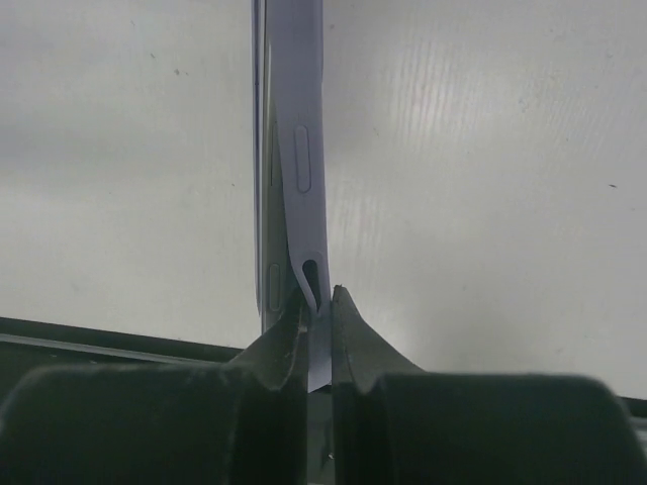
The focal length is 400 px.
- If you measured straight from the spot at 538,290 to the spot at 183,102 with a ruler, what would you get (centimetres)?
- 29.4cm
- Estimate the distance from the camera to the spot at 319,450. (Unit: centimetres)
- 38.4cm
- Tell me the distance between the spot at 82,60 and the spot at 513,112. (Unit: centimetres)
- 28.5cm
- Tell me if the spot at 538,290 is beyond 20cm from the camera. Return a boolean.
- true
